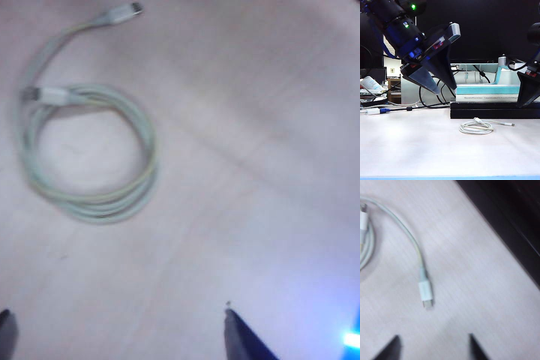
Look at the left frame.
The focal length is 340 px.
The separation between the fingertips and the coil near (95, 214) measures 4 in.
